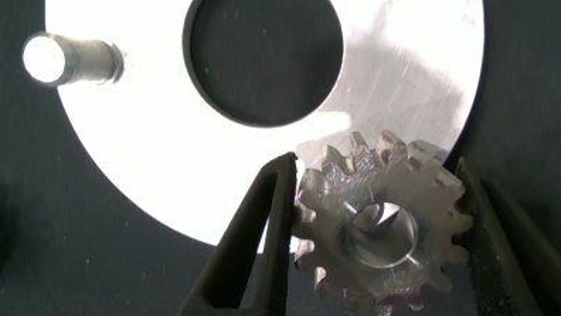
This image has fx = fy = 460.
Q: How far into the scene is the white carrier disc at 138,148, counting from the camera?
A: Looks like 15.8 centimetres.
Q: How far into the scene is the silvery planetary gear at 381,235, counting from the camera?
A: Looks like 11.2 centimetres.
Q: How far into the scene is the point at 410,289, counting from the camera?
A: Looks like 10.4 centimetres.
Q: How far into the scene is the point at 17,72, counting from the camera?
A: Looks like 16.5 centimetres.
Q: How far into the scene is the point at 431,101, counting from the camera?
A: Looks like 14.0 centimetres.
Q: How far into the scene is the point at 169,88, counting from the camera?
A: Looks like 15.2 centimetres.
